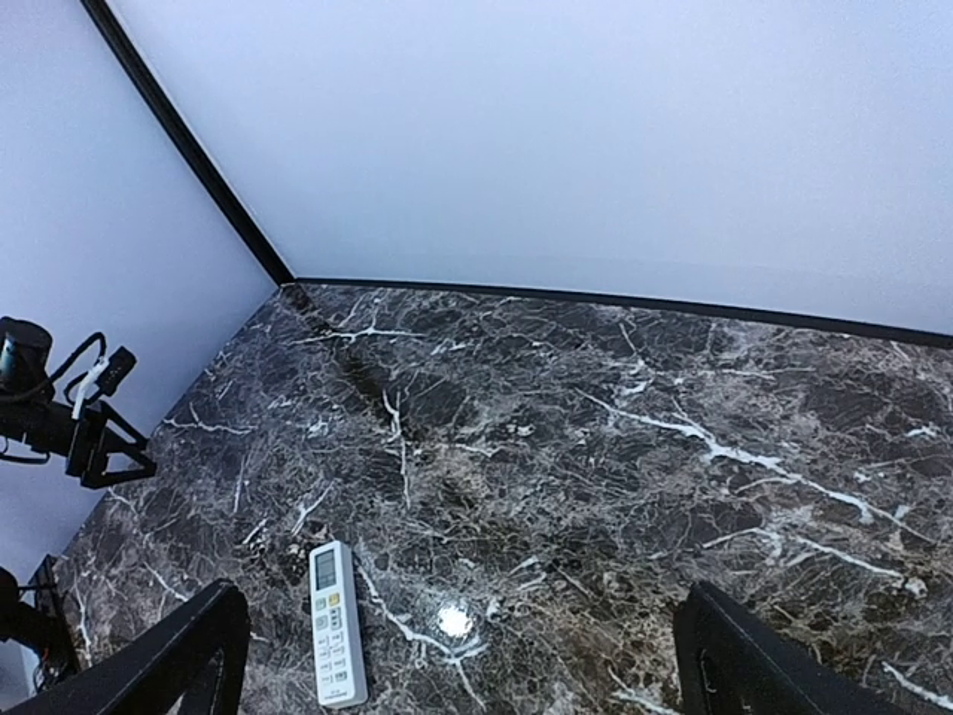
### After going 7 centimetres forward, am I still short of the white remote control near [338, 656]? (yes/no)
Yes

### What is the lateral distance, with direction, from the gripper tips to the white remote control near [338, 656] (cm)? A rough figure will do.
10 centimetres left

